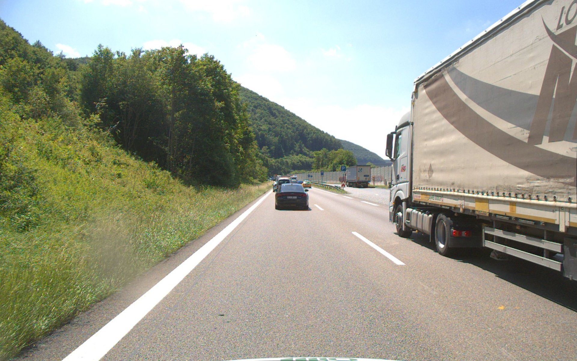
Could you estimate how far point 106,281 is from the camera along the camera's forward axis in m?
6.78

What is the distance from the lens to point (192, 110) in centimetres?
4683

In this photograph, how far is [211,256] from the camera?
994 centimetres

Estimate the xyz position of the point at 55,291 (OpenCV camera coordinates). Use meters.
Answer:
(-2.63, 1.20, 5.36)

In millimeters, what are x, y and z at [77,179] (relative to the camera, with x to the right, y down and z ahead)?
(-8228, 59, 18501)

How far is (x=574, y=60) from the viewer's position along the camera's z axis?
5.94m

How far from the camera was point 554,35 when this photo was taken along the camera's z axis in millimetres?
6431

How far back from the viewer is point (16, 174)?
1327 centimetres

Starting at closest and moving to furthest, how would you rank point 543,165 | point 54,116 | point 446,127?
point 543,165 → point 446,127 → point 54,116

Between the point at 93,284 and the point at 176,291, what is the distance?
3.59 ft

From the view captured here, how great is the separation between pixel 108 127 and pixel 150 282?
43.9 meters

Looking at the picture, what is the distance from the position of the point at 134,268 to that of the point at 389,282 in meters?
4.05

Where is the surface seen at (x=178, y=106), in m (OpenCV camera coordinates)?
(-10.88, -6.41, 45.93)

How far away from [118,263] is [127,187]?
51.0 ft

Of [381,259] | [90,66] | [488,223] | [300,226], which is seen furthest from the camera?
[90,66]

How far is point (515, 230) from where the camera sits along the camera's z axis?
8.18m

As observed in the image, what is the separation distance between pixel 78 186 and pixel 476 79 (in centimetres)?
1423

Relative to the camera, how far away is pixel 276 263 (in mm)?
9342

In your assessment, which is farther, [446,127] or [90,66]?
[90,66]

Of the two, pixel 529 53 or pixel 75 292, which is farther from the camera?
pixel 529 53

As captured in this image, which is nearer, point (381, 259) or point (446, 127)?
point (381, 259)

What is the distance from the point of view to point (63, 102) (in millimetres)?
39361

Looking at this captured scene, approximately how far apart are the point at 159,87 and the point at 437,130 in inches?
1567
